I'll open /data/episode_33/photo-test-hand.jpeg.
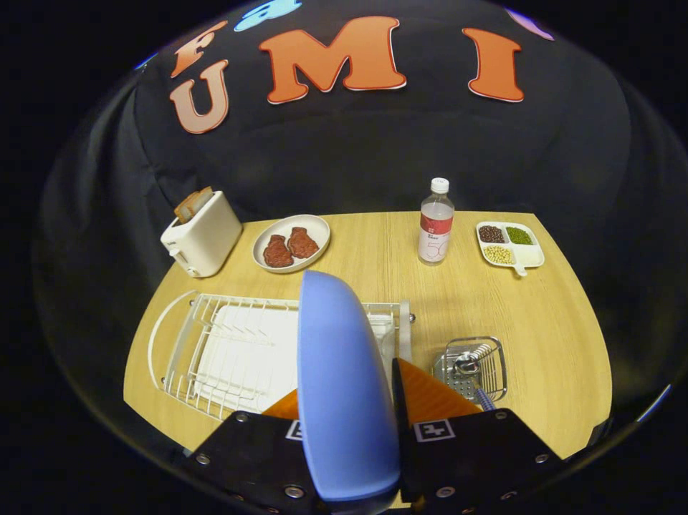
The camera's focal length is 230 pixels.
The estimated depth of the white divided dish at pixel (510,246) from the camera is 40.2cm.
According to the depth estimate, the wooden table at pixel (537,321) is 29.1cm from the camera.
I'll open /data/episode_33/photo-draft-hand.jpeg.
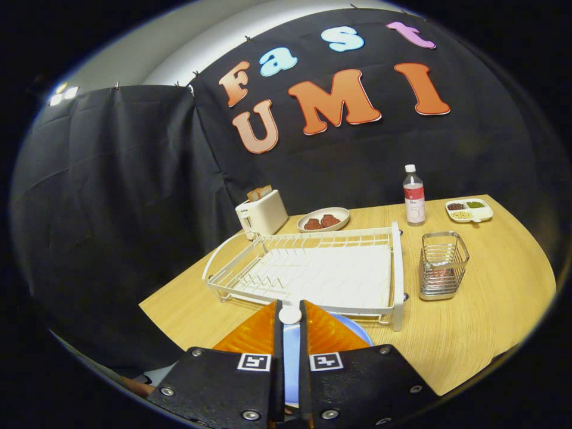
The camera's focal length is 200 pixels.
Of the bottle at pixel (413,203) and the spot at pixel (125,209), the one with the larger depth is the spot at pixel (125,209).
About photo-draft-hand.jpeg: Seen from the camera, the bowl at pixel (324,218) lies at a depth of 71.8cm.
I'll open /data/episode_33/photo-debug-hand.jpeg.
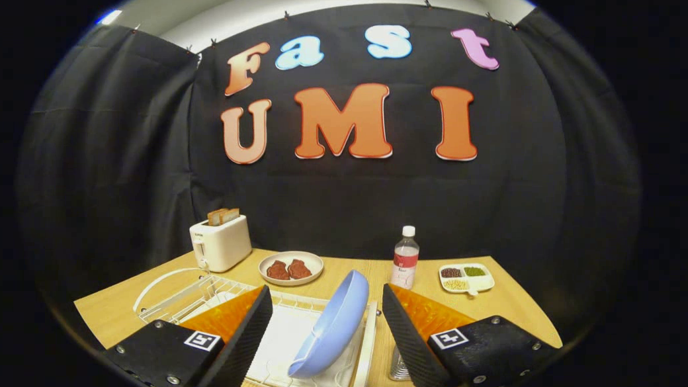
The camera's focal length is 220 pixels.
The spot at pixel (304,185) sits 78.7cm from the camera.
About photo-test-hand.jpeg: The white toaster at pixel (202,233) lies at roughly 48.1cm from the camera.
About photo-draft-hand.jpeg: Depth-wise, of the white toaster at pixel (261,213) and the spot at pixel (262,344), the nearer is the spot at pixel (262,344).
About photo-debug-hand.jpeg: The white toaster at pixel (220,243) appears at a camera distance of 54.1cm.
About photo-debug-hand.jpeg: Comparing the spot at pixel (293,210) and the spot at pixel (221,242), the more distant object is the spot at pixel (293,210).
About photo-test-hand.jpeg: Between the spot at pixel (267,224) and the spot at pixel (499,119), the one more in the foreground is the spot at pixel (499,119).
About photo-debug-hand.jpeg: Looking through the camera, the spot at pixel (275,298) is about 43.1cm away.
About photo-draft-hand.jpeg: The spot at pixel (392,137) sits 62.0cm from the camera.
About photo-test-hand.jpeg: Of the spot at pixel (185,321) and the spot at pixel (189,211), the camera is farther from the spot at pixel (189,211).
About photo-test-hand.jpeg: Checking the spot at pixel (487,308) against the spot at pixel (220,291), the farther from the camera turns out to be the spot at pixel (220,291).
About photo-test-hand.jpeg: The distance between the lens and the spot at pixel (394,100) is 41.7cm.
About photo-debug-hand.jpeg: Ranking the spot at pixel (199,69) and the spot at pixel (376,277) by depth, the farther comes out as the spot at pixel (199,69).
